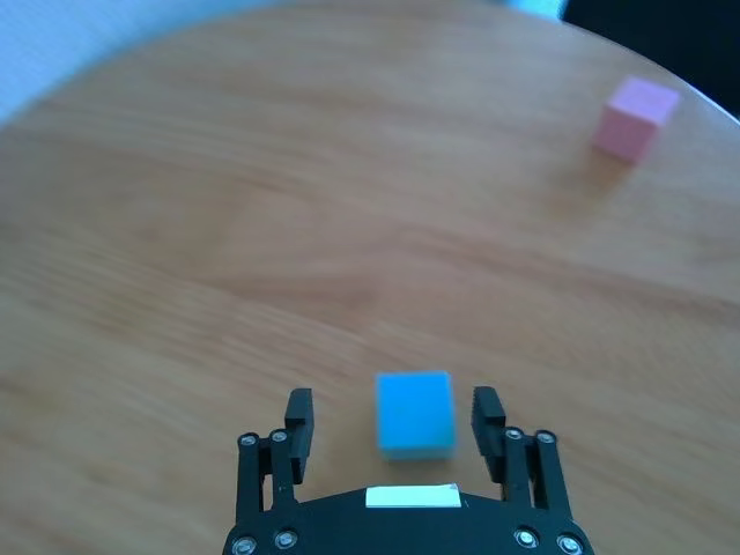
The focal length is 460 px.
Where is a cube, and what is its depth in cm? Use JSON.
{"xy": [414, 401], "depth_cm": 18.4}
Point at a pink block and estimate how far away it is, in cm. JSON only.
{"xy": [641, 106], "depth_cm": 24.9}
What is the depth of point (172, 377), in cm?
23.5
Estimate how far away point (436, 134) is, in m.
0.300
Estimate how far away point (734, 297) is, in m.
0.221
